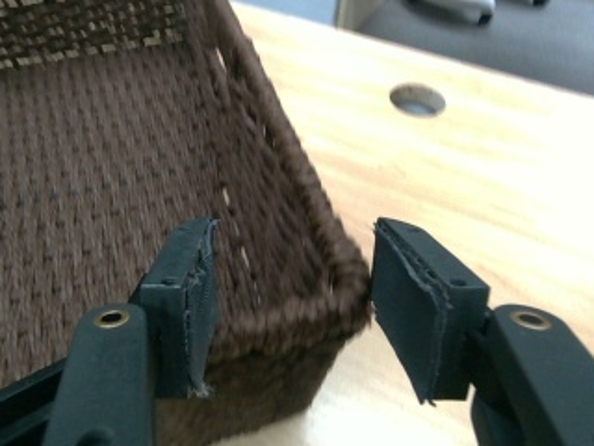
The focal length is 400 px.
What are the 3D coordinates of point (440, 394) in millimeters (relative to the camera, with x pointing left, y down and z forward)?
(-26, 32, 77)

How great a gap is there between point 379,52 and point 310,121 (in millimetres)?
140

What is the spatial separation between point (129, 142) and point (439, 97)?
0.28 meters

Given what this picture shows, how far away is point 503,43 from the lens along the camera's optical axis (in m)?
1.58

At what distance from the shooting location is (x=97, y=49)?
0.38 metres

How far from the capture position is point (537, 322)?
69 mm

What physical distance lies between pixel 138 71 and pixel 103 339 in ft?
1.19

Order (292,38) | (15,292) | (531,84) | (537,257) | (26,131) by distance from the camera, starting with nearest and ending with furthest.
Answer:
(15,292) → (537,257) → (26,131) → (531,84) → (292,38)

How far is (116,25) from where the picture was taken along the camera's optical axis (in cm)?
37.3

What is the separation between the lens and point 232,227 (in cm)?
25.7

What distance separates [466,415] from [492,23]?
1.85 m

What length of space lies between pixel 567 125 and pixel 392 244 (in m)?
0.35

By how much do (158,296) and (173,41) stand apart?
1.299 ft

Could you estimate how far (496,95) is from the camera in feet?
1.27

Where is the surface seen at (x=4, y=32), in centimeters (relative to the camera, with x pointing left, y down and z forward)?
(26.8, -17.5, 34.3)

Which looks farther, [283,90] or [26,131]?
[283,90]

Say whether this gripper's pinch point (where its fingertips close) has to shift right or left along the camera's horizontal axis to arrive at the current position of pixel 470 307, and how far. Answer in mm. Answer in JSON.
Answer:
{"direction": "right", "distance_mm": 32}

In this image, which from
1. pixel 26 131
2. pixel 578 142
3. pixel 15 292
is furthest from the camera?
pixel 578 142

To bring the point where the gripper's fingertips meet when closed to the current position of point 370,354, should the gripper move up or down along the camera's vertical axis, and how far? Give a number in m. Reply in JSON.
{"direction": "down", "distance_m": 0.063}

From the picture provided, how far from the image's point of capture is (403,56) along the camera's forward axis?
42.4 cm

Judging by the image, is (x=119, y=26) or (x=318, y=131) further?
(x=119, y=26)

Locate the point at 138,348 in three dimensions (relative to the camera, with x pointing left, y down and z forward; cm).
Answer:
(2.4, 1.9, 5.9)

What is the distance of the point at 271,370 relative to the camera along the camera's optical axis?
13.9cm

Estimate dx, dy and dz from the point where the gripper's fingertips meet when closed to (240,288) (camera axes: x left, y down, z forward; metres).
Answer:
(0.031, 0.030, 0.120)

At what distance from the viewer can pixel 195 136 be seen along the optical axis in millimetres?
313

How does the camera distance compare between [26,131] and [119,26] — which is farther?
[119,26]

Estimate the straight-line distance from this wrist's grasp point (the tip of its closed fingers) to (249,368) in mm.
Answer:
37
